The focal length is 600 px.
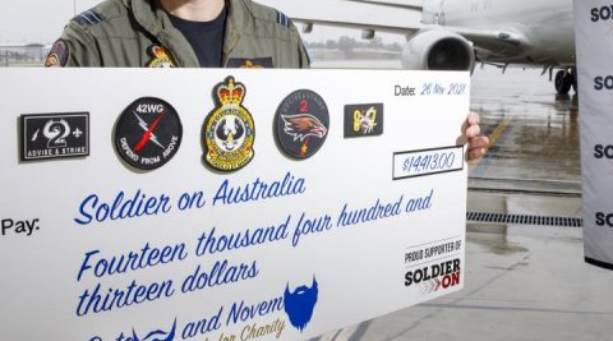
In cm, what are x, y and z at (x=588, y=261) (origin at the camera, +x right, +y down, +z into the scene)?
(171, 55, 355)

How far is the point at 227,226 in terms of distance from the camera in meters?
1.64

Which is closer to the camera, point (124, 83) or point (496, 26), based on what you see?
point (124, 83)

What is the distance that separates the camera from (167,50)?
1.84 metres

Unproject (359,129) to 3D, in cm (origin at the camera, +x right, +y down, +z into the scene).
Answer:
(16, -13, 183)

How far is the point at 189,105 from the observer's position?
1.51m

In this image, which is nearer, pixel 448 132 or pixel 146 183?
pixel 146 183

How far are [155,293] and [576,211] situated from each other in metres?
5.28

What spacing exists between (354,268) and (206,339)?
1.61 feet

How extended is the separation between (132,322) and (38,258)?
0.29 m

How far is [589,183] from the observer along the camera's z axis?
349 centimetres

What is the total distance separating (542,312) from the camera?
3.58 meters

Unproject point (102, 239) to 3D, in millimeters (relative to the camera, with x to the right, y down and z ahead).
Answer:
(-479, 161, 1477)

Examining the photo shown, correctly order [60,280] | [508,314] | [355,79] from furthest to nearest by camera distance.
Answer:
[508,314] > [355,79] > [60,280]

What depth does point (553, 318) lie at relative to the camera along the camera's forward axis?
3.50 m

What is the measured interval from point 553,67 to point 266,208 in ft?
52.5

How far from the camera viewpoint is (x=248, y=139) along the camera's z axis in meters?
1.64

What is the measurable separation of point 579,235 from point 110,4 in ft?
14.8

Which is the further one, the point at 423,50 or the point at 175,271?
the point at 423,50

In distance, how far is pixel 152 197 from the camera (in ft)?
4.99

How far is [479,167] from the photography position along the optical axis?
8090mm

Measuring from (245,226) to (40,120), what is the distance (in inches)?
23.0

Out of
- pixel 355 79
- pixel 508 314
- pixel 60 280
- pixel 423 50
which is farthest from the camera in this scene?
pixel 423 50
